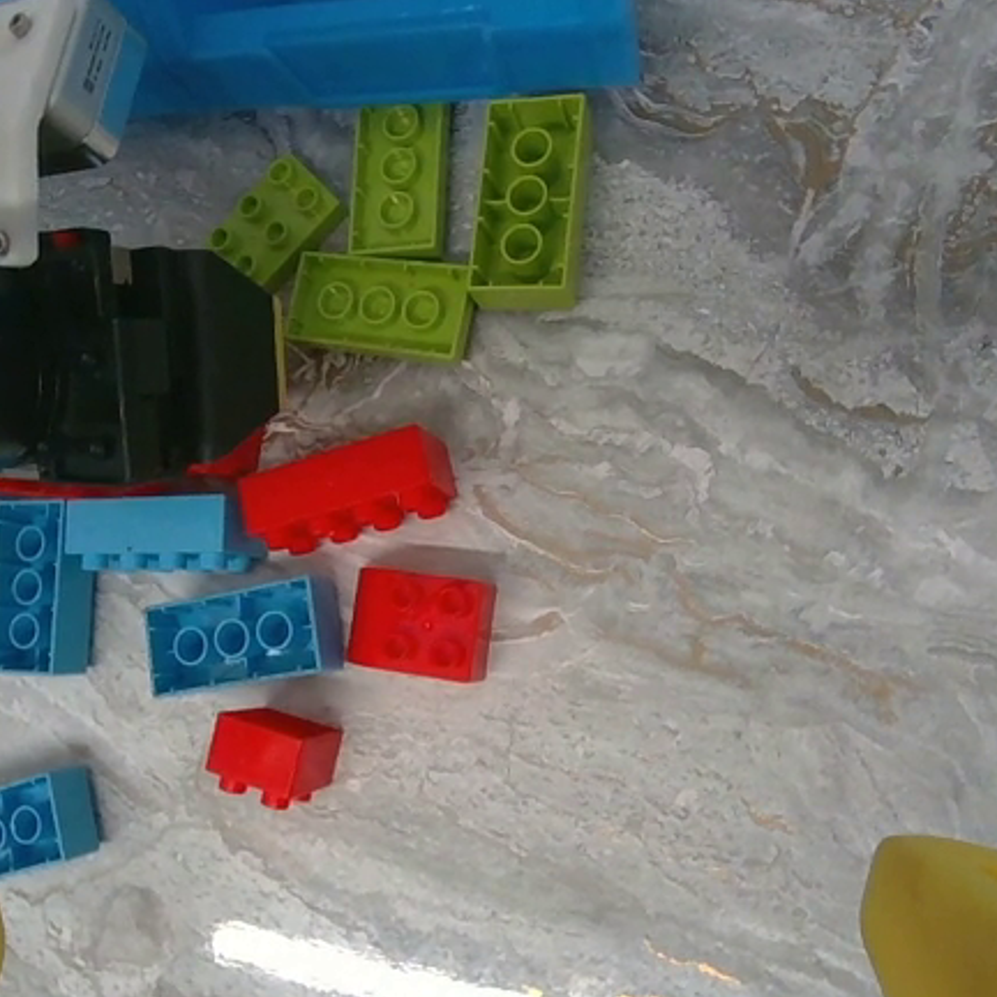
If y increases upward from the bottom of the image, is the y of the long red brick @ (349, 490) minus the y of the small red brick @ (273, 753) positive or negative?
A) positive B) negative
A)
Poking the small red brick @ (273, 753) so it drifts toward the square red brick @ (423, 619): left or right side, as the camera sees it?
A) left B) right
A)
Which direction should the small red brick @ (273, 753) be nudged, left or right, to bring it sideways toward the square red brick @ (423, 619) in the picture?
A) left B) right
B)
